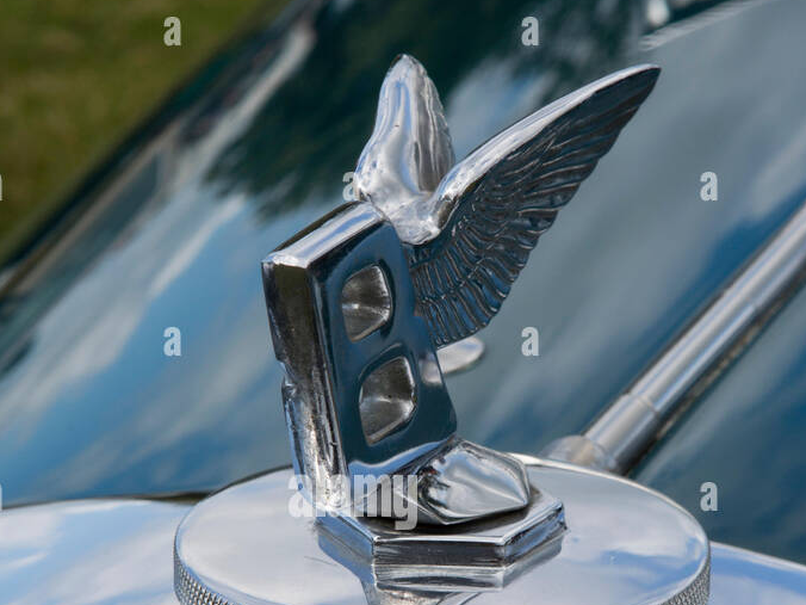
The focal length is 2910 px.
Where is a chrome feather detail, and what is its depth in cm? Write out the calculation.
Pixel: (483, 187)
Edges: (407, 251), (652, 68)
Span in the image = sqrt((652 - 407)**2 + (251 - 68)**2) = 306 px
Physical span ~ 4.6 cm
Depth = focal length * physical span / span in the image = 2910 * 4.6 / 306 = 43.7 cm
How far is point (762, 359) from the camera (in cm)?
56.6
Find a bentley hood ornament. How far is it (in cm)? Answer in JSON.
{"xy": [426, 511], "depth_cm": 43.9}
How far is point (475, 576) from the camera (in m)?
0.436
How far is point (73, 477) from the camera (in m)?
0.576
